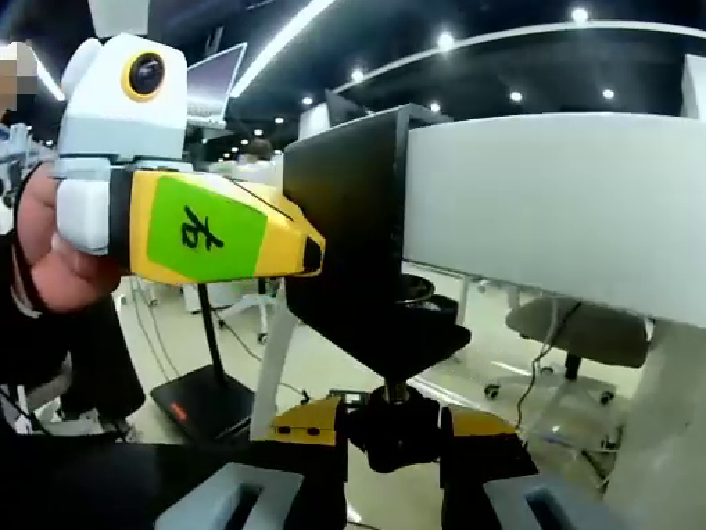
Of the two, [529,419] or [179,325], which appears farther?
[179,325]

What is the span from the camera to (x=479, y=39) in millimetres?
2303

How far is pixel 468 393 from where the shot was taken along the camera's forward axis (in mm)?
1052

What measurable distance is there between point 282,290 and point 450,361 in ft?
3.28

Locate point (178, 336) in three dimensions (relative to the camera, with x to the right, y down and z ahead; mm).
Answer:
(-1072, 422, 1510)

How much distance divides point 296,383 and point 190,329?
35.82 inches

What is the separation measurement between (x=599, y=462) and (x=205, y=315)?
1.37 metres

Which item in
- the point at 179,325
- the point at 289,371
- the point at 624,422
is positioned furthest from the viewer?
the point at 179,325

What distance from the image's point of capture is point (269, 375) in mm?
712

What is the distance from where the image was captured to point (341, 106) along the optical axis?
78.01 inches

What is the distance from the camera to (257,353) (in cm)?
136.8

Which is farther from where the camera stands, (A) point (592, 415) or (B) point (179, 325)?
(B) point (179, 325)

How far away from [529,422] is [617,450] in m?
0.38

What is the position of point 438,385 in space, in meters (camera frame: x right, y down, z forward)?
(0.352, 0.515, 1.134)

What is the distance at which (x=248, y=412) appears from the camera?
33.00 inches

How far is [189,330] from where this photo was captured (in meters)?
1.59

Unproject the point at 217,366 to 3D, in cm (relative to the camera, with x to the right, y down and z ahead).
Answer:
(-49.5, 35.6, 92.1)

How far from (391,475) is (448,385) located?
1.806 feet

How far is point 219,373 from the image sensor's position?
93.4 cm

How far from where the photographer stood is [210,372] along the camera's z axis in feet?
3.41

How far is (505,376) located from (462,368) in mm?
211

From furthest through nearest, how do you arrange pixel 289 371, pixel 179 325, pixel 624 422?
pixel 179 325 > pixel 289 371 > pixel 624 422

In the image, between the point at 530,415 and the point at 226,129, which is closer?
the point at 226,129
